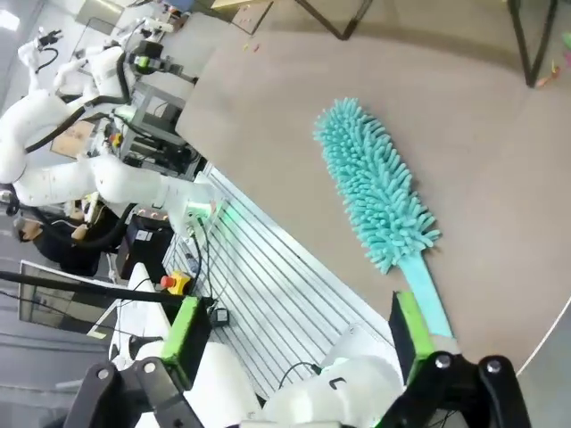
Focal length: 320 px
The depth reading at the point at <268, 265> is 0.83 m.
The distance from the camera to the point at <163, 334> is 0.94 m.
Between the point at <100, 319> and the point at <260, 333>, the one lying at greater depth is the point at <100, 319>.
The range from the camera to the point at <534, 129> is 0.32 m.
